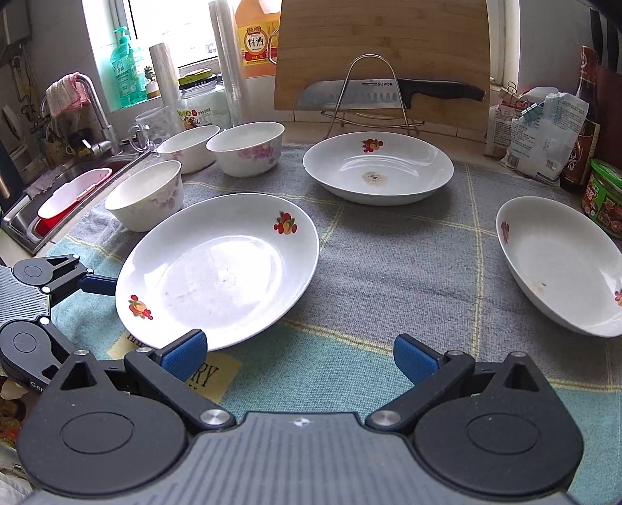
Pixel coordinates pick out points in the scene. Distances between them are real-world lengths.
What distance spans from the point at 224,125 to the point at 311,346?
0.521 m

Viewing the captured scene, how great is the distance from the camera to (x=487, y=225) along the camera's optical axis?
0.264 meters

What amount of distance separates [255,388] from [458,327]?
0.149m

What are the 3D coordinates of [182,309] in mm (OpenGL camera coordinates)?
(-98, -37, -224)

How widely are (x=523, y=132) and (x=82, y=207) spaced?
749 mm

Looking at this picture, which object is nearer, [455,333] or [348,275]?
[455,333]

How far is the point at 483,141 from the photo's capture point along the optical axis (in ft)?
1.385

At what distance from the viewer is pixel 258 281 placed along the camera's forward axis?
0.775 ft

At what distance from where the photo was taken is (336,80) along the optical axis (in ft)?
1.268

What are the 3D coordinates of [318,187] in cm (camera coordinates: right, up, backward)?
(2.0, 9.2, -34.2)

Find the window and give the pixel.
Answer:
[170, 31]

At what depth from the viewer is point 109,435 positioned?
0.133 feet

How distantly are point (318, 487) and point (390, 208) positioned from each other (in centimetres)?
29.4

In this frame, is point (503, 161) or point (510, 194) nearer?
point (510, 194)

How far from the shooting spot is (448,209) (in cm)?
28.9

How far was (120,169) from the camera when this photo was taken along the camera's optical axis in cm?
56.6

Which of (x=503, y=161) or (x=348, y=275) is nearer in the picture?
(x=348, y=275)

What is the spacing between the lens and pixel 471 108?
32.8cm
